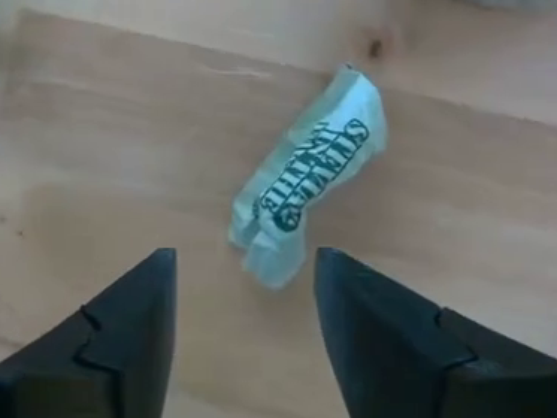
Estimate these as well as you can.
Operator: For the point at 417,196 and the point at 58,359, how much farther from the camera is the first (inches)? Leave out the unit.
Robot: 2.8
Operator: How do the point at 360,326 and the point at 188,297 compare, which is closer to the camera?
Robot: point at 360,326
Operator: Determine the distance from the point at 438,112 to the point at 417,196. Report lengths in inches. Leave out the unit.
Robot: 0.9
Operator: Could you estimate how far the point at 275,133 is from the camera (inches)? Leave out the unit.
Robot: 4.9
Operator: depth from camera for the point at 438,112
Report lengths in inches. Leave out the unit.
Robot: 5.1
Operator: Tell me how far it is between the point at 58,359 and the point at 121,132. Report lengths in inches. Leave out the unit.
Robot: 3.0
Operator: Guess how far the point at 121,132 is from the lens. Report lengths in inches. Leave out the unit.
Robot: 4.8
